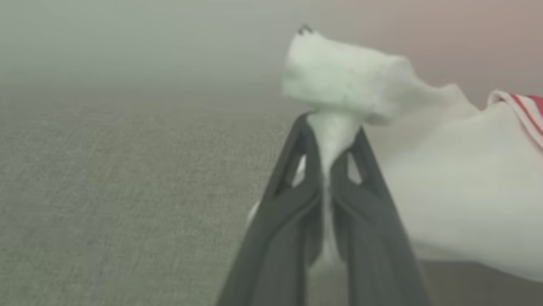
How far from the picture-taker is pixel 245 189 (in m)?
0.27

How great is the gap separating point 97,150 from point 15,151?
4.7cm

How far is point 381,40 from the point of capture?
1.410 feet

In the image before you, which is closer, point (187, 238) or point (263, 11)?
point (187, 238)

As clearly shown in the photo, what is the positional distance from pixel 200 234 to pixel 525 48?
36.5cm

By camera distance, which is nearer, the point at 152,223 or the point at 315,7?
the point at 152,223

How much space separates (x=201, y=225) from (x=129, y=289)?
0.05 m

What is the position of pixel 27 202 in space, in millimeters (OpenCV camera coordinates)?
(-127, 25, 266)

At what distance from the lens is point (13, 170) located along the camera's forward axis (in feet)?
0.94

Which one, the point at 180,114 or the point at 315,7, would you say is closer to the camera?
the point at 180,114

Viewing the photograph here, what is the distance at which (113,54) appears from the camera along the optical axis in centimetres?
48.2

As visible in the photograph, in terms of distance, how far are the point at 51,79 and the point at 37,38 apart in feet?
0.16

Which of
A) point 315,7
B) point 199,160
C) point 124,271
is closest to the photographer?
point 124,271

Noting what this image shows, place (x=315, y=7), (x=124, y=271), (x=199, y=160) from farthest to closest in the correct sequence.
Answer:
(x=315, y=7), (x=199, y=160), (x=124, y=271)

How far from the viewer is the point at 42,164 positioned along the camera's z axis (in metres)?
0.29

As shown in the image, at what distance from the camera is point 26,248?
243 mm

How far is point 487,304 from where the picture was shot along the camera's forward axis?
21.4 centimetres

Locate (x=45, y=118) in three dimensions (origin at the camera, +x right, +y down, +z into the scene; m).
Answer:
(-0.150, -0.024, 0.329)

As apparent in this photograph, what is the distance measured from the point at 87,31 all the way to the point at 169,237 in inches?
11.91

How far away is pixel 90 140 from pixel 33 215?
0.07 metres

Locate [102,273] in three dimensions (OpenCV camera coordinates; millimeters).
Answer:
(-76, 54, 232)

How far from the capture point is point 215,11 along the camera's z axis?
1.424 feet

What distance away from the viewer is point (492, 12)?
396mm
